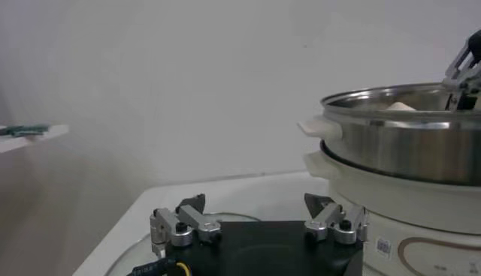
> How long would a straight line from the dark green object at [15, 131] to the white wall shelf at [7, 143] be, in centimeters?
My estimate is 5.7 centimeters.
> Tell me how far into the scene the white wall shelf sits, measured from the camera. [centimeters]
Close to 41.5 centimeters.
